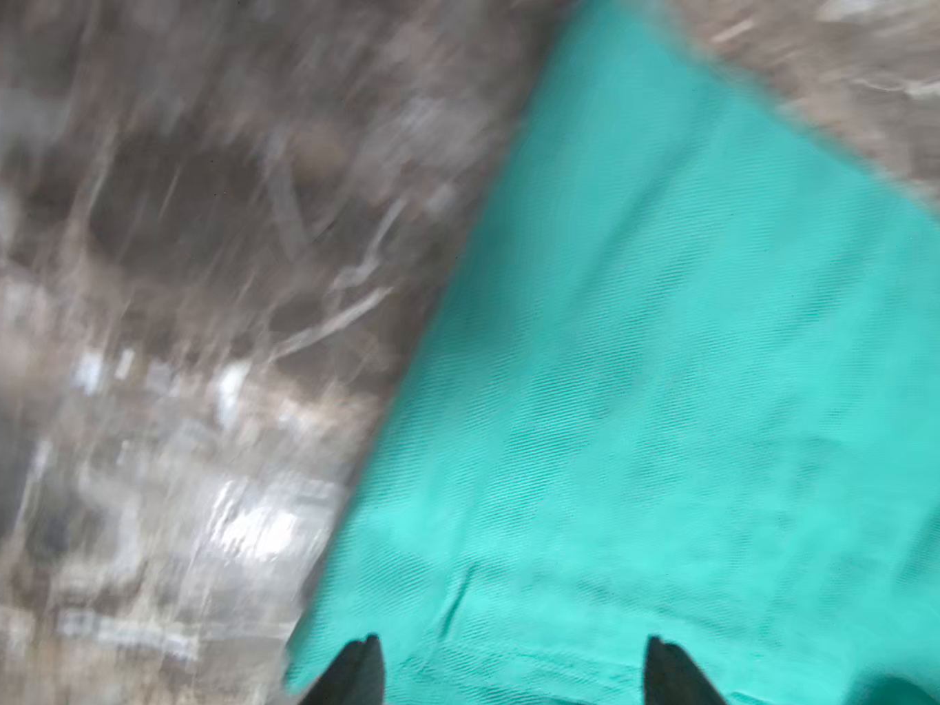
What left-right and up-down translation of the end effector aligns it with the pants near (731, 394), leaving depth alone? Give it in cm. Format: JSON Count left and down as positive.
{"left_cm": -8.8, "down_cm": -0.4}

Forward gap along the approach axis between gripper tips and the pants near (731, 394)? Give it in cm. Format: JSON
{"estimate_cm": 11.2}

